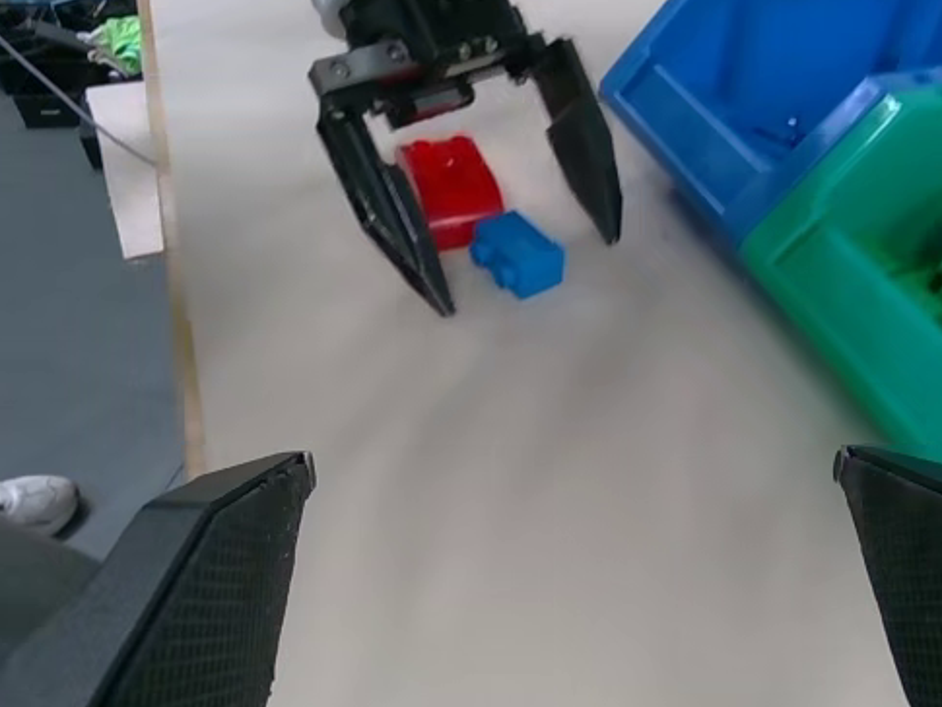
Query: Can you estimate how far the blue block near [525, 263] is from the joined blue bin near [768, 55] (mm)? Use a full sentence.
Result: The distance of the joined blue bin near [768, 55] from the blue block near [525, 263] is about 157 mm.
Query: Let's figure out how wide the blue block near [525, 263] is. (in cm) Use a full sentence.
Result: The blue block near [525, 263] has a width of 2.5 cm.
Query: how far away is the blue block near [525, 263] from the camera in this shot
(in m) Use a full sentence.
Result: The depth of the blue block near [525, 263] is 0.272 m.
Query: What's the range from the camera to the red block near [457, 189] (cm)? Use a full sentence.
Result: Along the camera's viewing axis, the red block near [457, 189] is 29.7 cm out.
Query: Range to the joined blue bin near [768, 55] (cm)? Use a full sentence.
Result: The joined blue bin near [768, 55] is at a depth of 33.1 cm.
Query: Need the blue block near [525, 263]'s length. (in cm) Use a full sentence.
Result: The length of the blue block near [525, 263] is about 3.6 cm.
